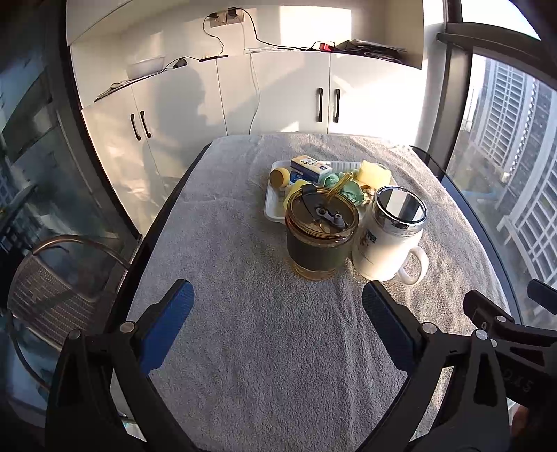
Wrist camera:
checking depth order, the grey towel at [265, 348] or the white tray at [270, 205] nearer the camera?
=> The grey towel.
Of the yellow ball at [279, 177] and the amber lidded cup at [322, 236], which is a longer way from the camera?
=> The yellow ball.
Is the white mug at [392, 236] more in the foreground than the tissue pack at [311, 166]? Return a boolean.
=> True
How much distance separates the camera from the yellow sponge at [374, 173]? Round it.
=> 38 cm.
